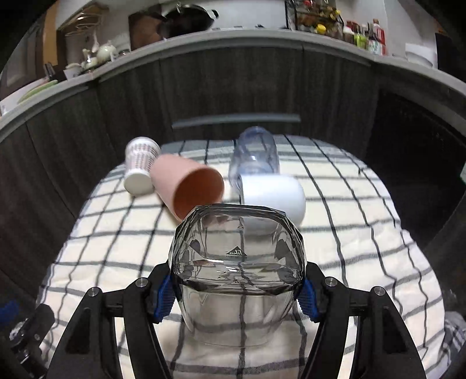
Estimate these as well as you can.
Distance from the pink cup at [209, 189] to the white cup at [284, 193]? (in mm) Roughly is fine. ~106 millimeters
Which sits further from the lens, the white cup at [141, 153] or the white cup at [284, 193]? The white cup at [141, 153]
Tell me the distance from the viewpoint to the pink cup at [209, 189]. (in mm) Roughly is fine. ~237 millimeters
